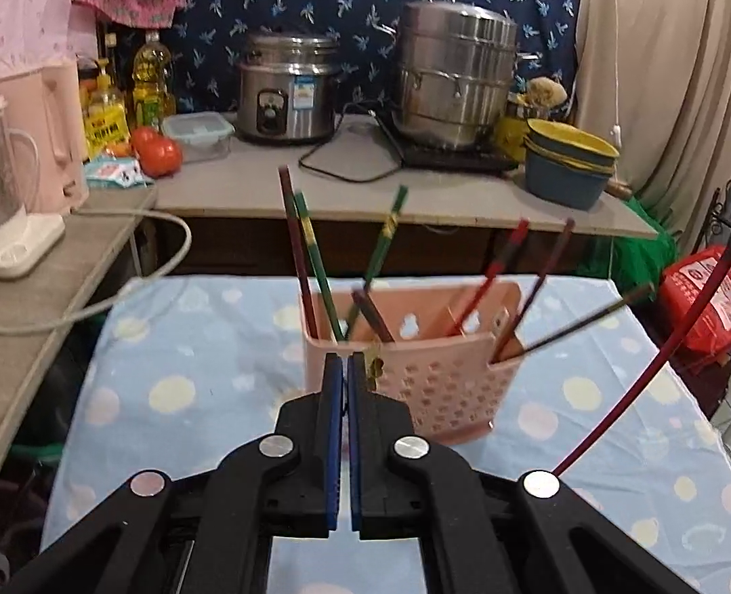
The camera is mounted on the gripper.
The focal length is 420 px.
1. What is the depth value of the point at [679, 379]? No need to be exact.
457 millimetres
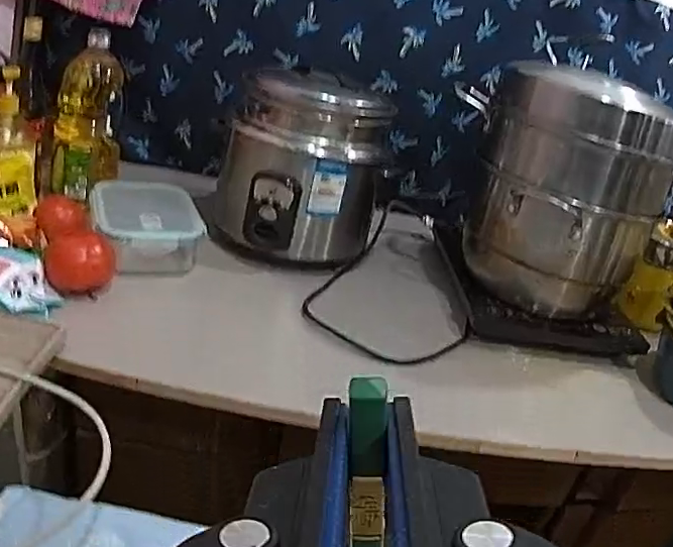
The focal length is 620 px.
2. What is the depth value of the point at [26, 106]? No need to be exact.
756 millimetres
